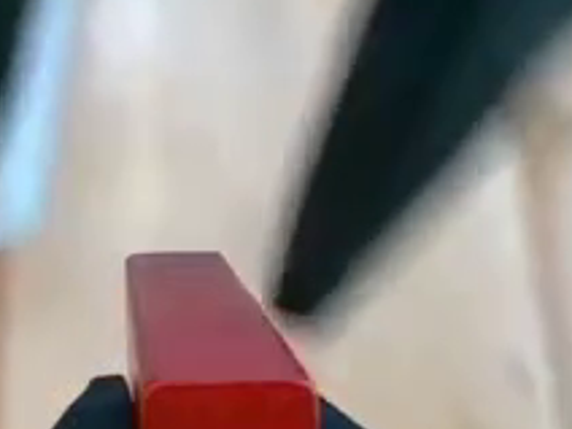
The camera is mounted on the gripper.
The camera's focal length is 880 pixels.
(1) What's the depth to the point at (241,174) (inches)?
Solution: About 16.1 inches
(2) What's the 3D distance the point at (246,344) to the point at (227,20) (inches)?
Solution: About 14.9 inches
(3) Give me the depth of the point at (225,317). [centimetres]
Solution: About 9.7 centimetres
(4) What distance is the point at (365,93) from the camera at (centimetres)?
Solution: About 11.9 centimetres
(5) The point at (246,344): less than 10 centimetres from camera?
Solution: Yes
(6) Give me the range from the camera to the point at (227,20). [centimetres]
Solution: About 44.9 centimetres
